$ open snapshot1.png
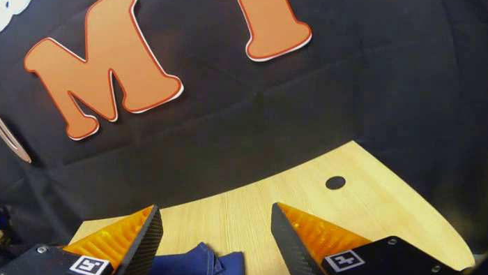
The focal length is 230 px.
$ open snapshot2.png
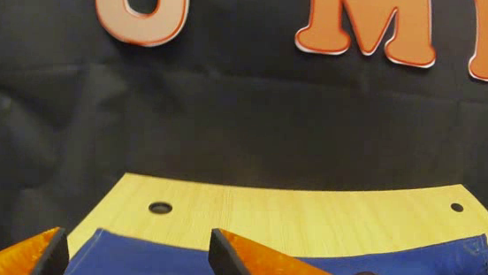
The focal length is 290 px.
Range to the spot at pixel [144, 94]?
654 millimetres
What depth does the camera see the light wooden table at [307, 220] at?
690 millimetres
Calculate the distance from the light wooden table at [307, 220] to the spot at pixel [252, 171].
213 millimetres
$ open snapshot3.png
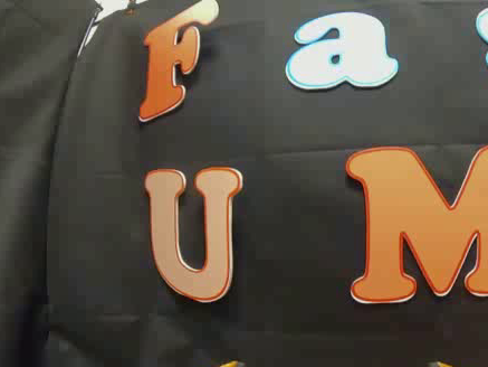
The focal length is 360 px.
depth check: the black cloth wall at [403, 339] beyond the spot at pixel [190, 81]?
no
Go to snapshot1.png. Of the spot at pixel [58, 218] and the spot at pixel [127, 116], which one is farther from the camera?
the spot at pixel [58, 218]
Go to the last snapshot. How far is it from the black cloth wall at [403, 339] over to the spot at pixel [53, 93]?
1123 millimetres
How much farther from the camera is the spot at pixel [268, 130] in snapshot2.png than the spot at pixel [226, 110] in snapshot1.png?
195 millimetres
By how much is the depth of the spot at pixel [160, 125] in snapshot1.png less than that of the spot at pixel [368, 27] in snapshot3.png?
208 millimetres
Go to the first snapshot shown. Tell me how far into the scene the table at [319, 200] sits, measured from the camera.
531 millimetres
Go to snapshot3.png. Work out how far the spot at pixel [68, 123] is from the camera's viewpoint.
910 millimetres
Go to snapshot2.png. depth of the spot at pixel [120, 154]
750 millimetres
